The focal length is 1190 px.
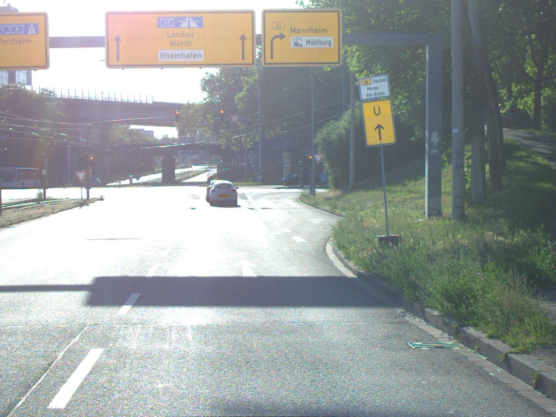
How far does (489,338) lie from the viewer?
11.1 m

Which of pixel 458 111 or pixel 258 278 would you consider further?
pixel 458 111

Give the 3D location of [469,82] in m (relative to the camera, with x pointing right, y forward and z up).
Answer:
(5.26, 32.72, 3.43)

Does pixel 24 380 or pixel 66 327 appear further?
pixel 66 327

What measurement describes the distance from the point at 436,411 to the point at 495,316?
3699 millimetres

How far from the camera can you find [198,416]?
796 cm

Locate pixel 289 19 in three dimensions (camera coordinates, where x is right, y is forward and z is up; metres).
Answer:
(0.35, 35.74, 5.64)

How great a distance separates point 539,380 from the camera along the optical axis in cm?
903

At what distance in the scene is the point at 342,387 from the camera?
355 inches

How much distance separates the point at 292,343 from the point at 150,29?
82.6ft

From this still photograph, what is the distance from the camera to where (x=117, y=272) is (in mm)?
21216

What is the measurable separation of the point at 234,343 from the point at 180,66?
2489 cm

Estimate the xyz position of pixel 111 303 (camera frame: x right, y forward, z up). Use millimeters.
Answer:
(-2175, 15534, -1232)

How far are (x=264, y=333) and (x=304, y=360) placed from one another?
2.21 metres

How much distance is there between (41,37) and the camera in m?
35.5

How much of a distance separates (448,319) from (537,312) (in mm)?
1283

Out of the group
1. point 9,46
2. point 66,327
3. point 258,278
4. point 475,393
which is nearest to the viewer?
point 475,393

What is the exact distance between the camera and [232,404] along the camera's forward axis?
27.6ft

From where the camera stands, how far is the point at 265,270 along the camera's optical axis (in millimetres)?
21479

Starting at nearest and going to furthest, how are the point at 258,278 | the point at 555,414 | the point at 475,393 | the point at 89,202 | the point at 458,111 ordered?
the point at 555,414
the point at 475,393
the point at 258,278
the point at 458,111
the point at 89,202

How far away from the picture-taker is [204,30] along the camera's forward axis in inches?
1404

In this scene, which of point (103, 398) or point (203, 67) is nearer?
point (103, 398)

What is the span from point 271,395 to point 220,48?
27.8m
